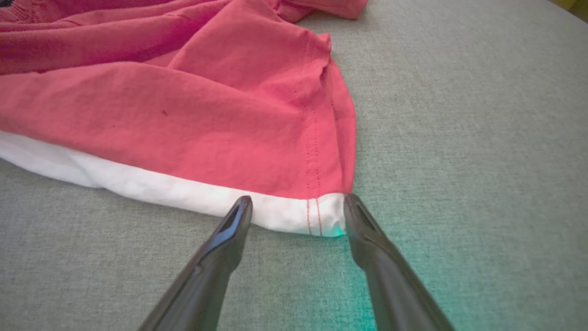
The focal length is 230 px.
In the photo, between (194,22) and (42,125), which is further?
(194,22)

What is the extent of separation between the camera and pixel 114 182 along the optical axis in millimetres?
119

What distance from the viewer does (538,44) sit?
0.186m

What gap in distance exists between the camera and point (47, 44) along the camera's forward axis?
132 millimetres

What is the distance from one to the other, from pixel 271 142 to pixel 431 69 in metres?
0.138

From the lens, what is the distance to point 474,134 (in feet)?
0.445

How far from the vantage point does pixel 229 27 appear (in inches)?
5.50

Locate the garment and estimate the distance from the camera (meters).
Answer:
[206,115], 0.128 meters

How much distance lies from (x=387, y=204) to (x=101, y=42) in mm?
205

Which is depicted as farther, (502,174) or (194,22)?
(194,22)

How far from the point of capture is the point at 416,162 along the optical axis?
127 millimetres

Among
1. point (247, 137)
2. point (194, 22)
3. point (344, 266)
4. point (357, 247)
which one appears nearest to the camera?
point (357, 247)

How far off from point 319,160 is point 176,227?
81mm

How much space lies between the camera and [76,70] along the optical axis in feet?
0.412

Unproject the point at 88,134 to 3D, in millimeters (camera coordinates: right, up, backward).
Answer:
(-113, 27, -121)

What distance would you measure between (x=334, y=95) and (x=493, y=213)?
107 mm

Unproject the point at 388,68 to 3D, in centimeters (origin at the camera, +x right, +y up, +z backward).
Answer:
(7.1, 8.6, -16.8)

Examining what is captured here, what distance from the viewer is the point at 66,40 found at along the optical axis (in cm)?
13.5
